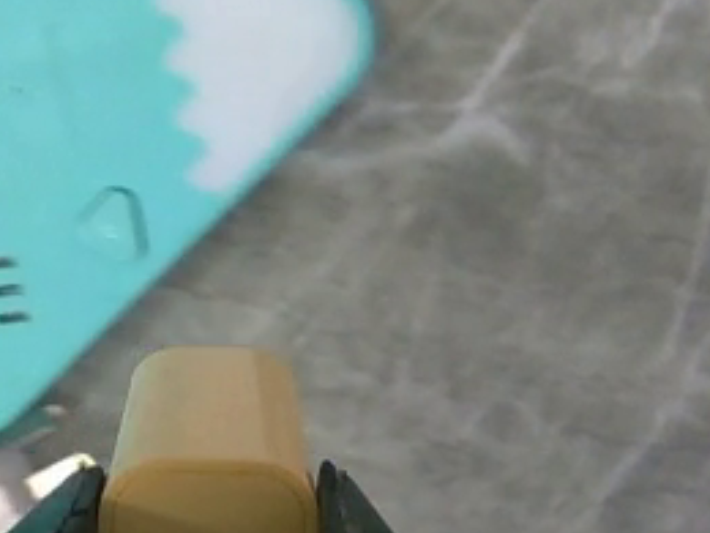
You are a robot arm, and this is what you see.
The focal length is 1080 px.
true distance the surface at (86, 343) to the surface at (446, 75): 11.3 centimetres
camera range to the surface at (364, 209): 28.1 centimetres
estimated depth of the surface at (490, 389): 30.2 centimetres
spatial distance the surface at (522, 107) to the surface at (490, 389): 7.7 centimetres
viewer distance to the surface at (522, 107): 28.4 centimetres
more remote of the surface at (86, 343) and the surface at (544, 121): the surface at (544, 121)
